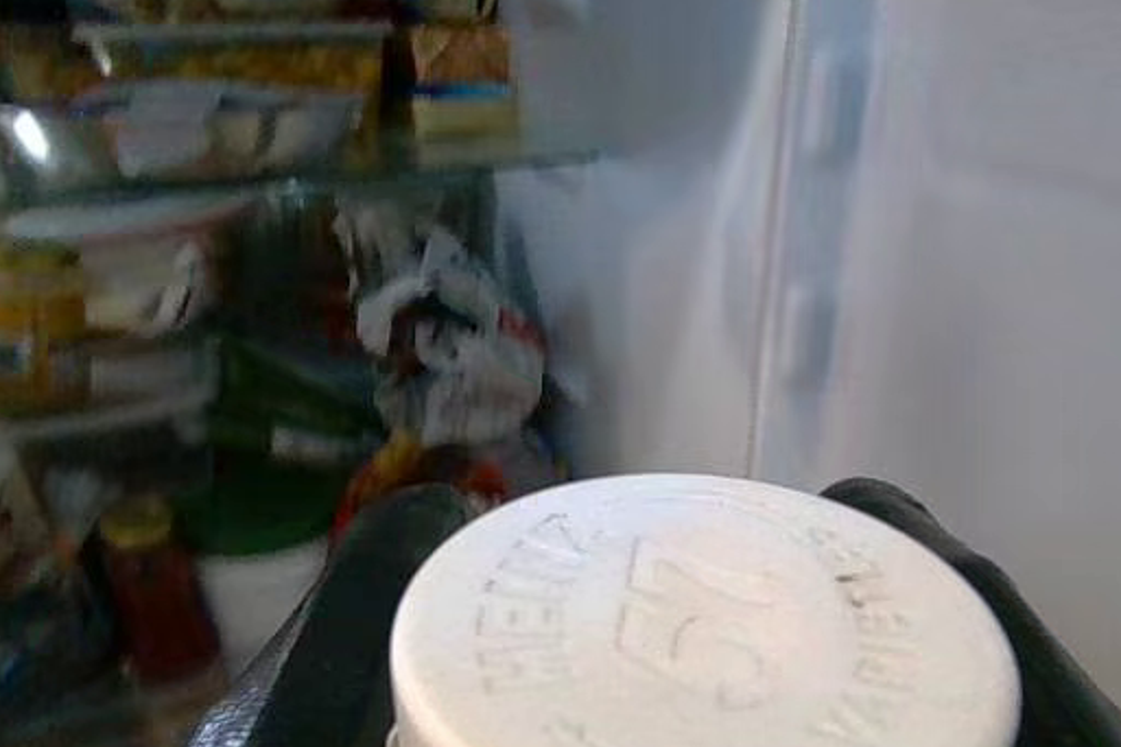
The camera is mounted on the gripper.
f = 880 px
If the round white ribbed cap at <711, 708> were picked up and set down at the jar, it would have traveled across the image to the left.
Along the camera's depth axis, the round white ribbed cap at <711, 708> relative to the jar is closer.
